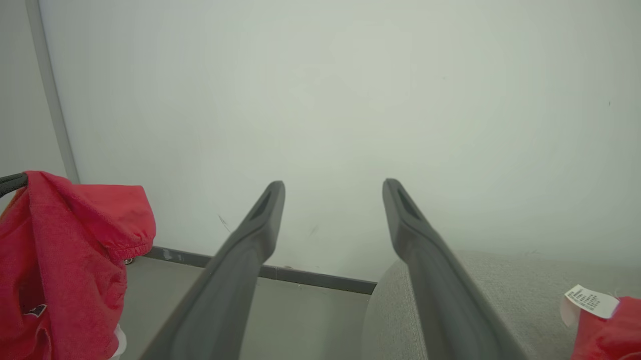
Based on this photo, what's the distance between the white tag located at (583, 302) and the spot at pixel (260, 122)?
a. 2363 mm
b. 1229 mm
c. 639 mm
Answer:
c
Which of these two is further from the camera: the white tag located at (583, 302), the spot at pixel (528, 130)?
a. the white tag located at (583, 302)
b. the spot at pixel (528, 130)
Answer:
b
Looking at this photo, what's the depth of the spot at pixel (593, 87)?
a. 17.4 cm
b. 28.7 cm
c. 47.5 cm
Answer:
c
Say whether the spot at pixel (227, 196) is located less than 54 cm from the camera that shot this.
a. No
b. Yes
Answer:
a
